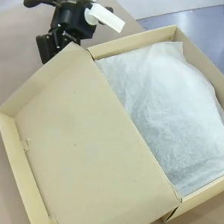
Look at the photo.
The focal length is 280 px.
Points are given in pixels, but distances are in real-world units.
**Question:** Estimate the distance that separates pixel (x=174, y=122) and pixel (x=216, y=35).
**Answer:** Estimated: 1662 millimetres.

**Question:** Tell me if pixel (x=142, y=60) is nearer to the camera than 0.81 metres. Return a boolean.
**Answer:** True

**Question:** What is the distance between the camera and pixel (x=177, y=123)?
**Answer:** Depth: 420 millimetres.

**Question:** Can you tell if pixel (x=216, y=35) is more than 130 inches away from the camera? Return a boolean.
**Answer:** False

